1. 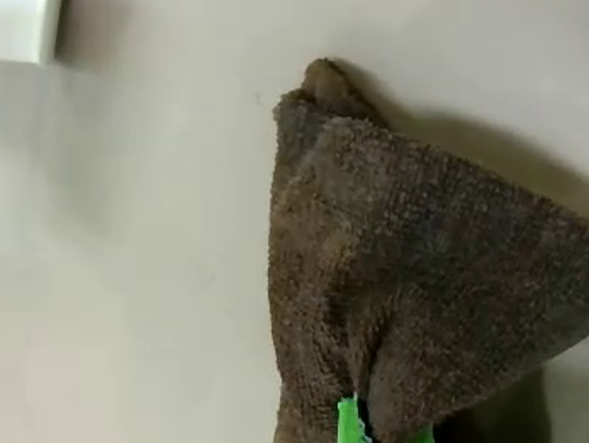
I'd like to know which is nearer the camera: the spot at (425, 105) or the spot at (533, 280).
the spot at (533, 280)
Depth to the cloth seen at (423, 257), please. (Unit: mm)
~136 mm
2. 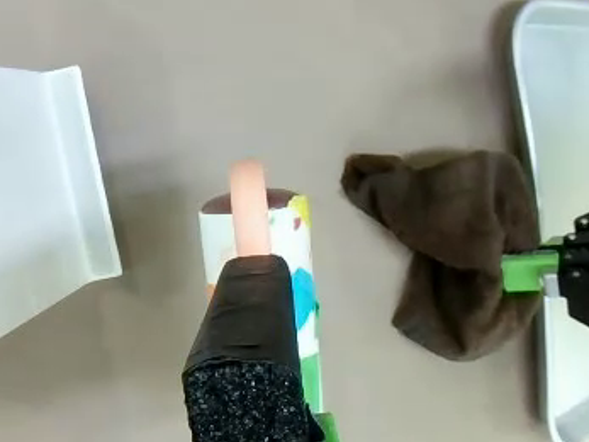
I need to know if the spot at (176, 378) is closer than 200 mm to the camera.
no
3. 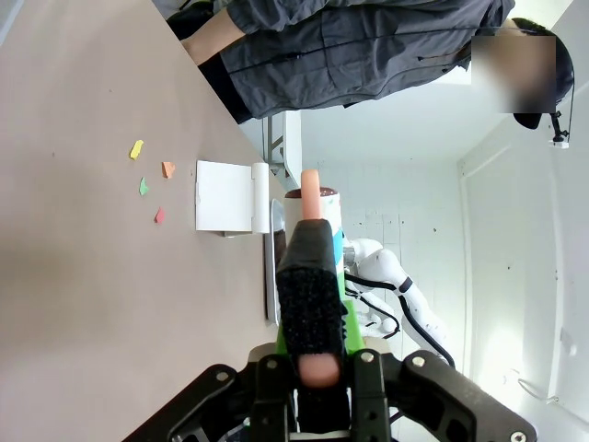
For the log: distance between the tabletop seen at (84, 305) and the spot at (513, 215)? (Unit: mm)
~3265 mm
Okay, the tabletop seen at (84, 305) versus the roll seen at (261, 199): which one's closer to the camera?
the tabletop
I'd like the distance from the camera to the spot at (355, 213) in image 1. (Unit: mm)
~147 mm
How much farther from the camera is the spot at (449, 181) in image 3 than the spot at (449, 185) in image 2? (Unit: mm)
3596 mm
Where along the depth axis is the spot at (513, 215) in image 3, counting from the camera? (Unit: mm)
~2664 mm
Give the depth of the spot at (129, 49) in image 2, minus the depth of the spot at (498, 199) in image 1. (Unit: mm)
177 mm
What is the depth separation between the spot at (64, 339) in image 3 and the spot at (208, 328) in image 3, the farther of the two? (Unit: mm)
~292 mm
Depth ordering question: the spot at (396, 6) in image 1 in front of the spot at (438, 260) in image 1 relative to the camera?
no
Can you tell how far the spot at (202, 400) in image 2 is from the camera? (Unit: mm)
~97 mm
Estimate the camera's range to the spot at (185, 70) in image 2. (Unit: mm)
~325 mm
